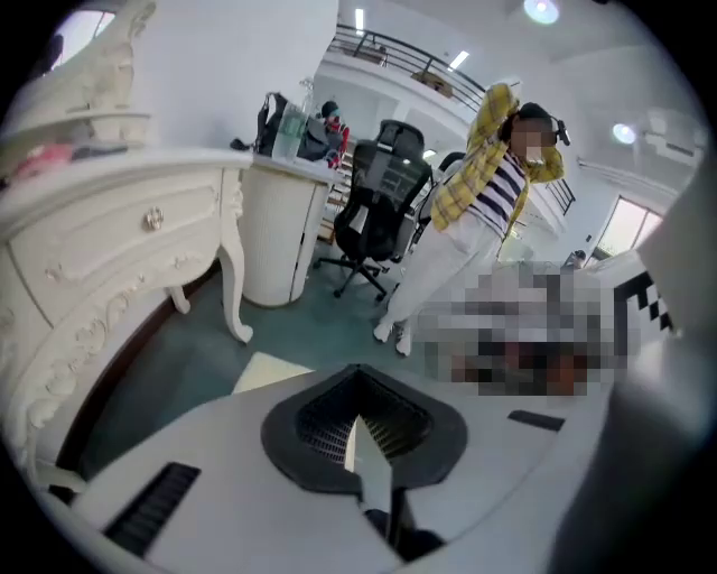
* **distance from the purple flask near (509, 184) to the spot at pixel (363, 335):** no purple flask in this image
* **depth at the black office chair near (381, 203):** 959 mm
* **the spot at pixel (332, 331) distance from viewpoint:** 997 mm
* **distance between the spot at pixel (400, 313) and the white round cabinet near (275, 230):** 823 mm
